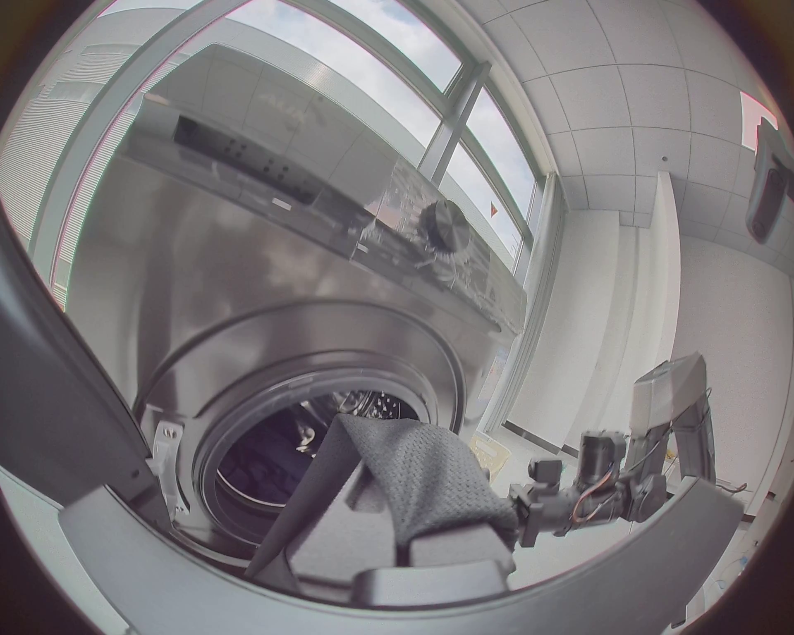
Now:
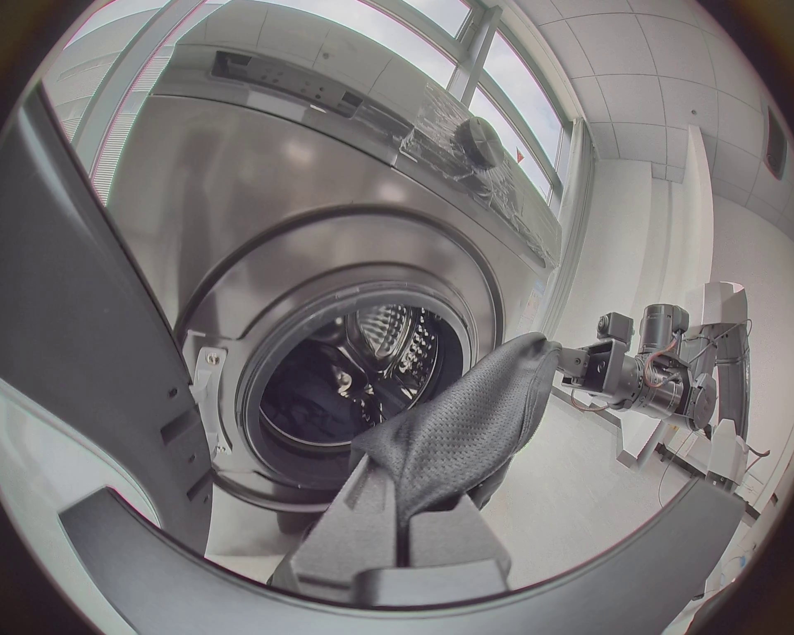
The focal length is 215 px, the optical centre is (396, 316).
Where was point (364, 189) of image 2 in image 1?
[323, 282]
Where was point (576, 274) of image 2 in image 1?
[544, 324]
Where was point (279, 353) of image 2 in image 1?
[235, 432]
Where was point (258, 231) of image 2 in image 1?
[216, 320]
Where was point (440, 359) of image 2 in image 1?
hidden
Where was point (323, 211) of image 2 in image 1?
[280, 303]
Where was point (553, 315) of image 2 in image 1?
[519, 369]
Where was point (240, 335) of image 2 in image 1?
[197, 414]
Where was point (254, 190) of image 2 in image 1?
[212, 279]
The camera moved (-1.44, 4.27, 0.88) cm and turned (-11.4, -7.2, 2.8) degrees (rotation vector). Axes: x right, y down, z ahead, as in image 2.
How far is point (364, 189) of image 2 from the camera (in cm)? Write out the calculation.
In image 1: (323, 282)
Lens distortion: too large to triangulate
Depth ≈ 15.5 cm
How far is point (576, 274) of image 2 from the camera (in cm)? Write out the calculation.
In image 1: (544, 324)
Lens distortion: too large to triangulate
Depth ≈ 182.1 cm
